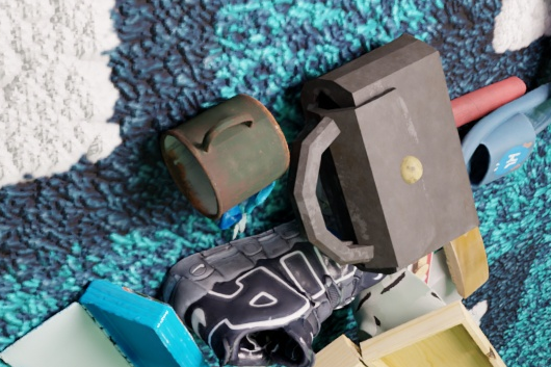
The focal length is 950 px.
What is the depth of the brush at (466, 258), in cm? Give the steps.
Edges: (458, 237), (476, 290)
True size across the view ≈ 7.6 cm
Apparent size = √((476 − 458)² + (290 − 237)²) = 56 px
Distance from the camera = focal length × true size / apparent size = 950 × 7.6 / 56 = 128.9 cm
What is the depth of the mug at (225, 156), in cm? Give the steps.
Edges: (176, 184), (275, 119)
True size across the view ≈ 10.2 cm
Apparent size = √((275 − 176)² + (184 − 119)²) = 118 px
Distance from the camera = focal length × true size / apparent size = 950 × 10.2 / 118 = 82.1 cm
